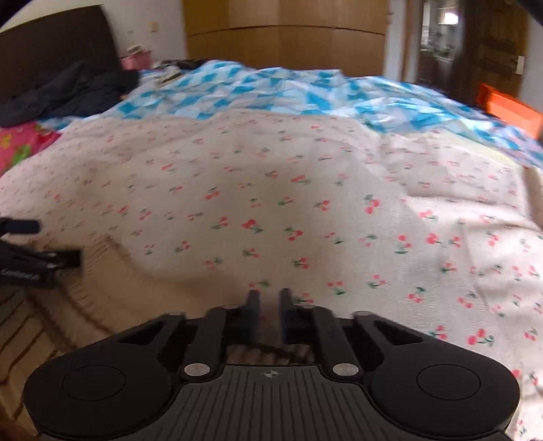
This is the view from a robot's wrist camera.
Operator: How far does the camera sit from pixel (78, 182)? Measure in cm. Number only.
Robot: 28.7
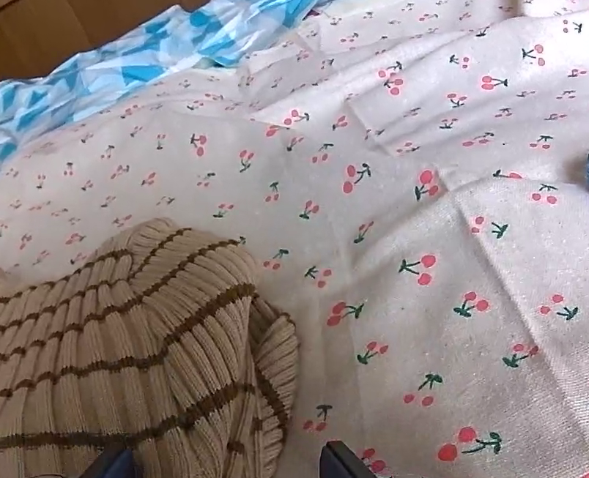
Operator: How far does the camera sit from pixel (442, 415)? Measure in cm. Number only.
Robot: 16.1
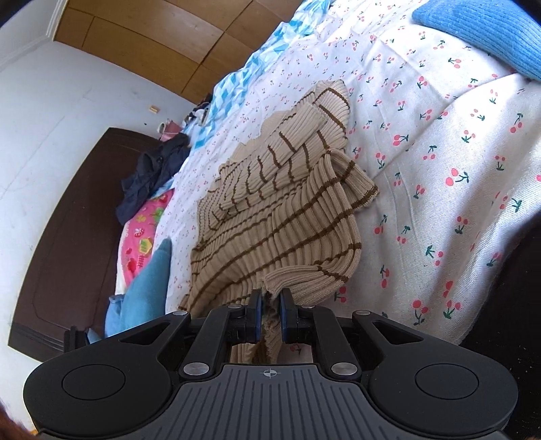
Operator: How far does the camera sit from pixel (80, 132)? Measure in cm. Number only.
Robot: 129.6
